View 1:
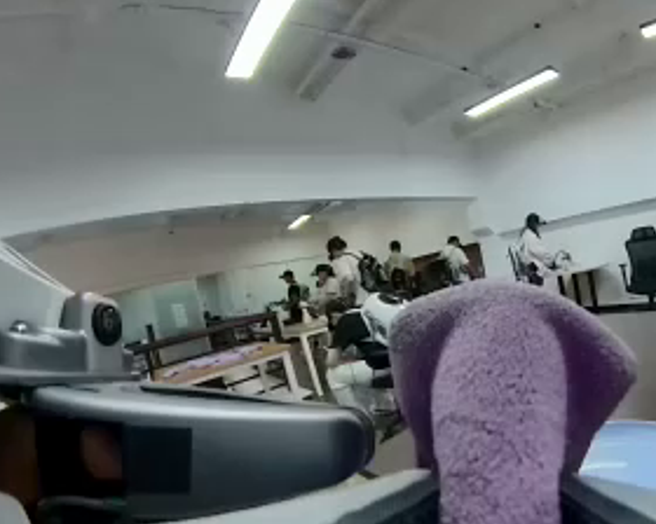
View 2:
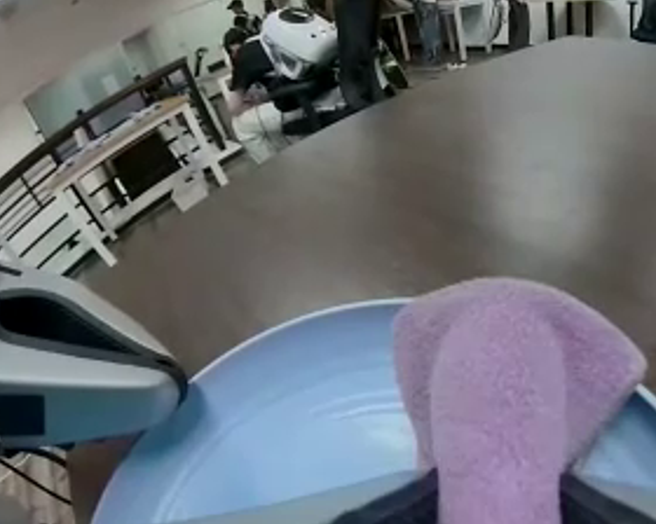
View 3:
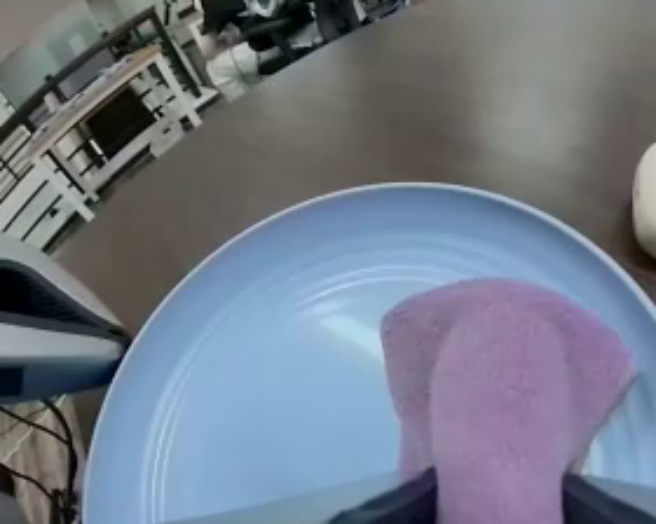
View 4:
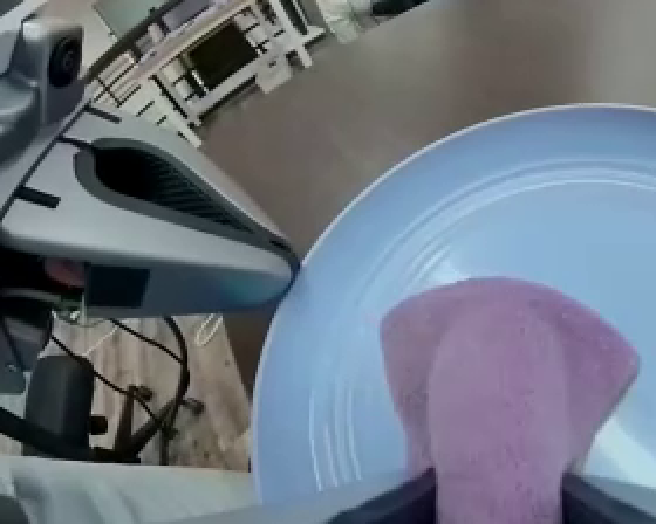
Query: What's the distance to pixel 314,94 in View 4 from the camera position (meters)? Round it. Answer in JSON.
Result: {"value_m": 0.4}
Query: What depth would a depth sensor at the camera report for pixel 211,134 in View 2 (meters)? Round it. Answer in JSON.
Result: {"value_m": 3.6}
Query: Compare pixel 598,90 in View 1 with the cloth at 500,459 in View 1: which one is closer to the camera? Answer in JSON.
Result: {"value": "cloth at 500,459 in View 1"}
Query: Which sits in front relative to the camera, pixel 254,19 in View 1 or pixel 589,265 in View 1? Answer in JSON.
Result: {"value": "pixel 254,19 in View 1"}
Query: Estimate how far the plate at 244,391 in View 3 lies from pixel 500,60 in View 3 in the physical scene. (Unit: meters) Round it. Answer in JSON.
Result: {"value_m": 0.4}
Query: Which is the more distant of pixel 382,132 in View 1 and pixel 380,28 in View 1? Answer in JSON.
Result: {"value": "pixel 382,132 in View 1"}
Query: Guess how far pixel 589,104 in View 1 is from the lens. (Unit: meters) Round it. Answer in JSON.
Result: {"value_m": 3.7}
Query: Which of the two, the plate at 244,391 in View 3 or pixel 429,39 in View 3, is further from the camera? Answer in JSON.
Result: {"value": "pixel 429,39 in View 3"}
